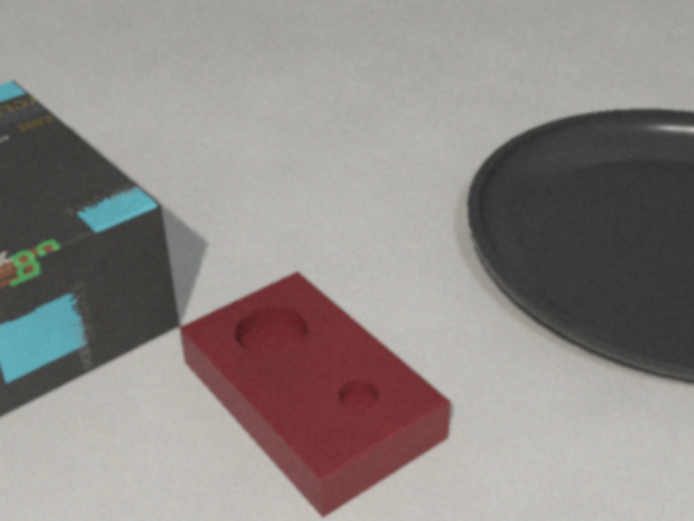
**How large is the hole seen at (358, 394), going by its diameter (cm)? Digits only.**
1

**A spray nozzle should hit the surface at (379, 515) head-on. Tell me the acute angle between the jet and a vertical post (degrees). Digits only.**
0

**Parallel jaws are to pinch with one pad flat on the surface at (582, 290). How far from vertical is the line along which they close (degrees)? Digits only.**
0

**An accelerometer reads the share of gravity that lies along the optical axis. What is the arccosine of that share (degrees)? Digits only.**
52

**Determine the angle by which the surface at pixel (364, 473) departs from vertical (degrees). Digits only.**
0

